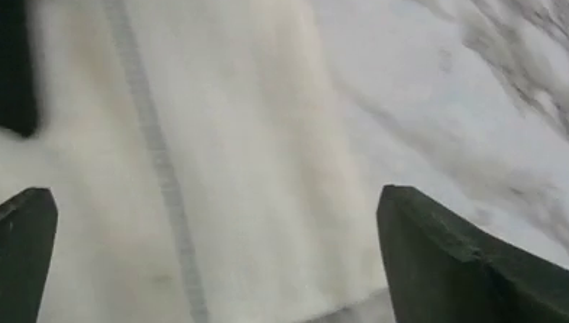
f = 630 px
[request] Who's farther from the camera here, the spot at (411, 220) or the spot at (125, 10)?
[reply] The spot at (125, 10)
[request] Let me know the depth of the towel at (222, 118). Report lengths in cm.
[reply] 27.2 cm
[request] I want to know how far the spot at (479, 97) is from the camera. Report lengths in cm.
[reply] 31.9 cm
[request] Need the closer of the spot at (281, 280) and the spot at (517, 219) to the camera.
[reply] The spot at (281, 280)
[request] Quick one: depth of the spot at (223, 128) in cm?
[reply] 27.1 cm
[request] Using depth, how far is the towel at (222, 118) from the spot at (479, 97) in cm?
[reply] 13.4 cm
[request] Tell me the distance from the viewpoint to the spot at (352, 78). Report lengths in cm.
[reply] 29.9 cm
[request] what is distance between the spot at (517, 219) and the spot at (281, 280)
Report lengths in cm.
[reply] 12.2 cm
